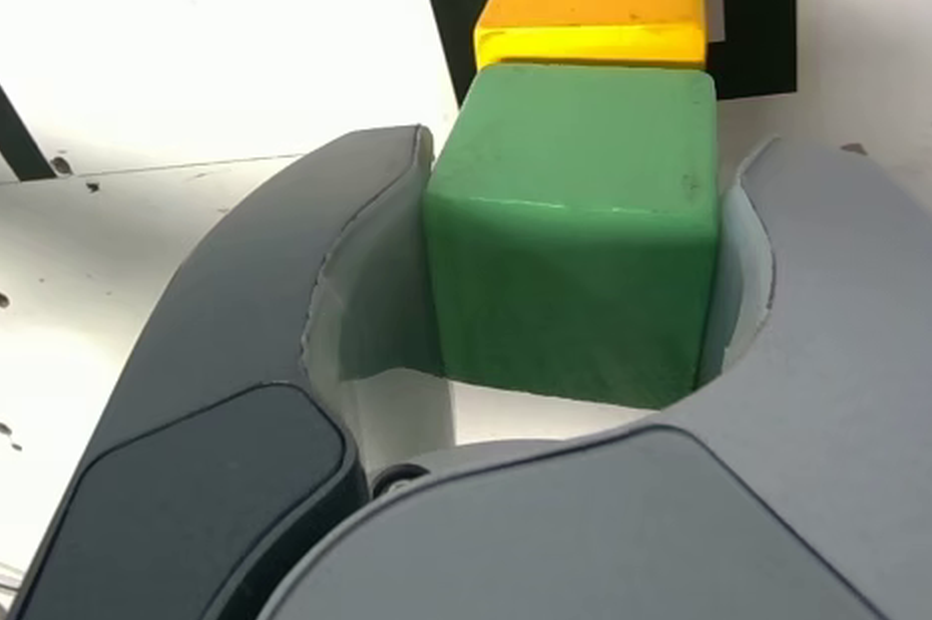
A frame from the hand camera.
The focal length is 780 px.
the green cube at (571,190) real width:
0.04 m
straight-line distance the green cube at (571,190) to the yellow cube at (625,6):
0.05 m
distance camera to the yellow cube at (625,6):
0.14 m
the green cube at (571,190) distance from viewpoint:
0.11 m
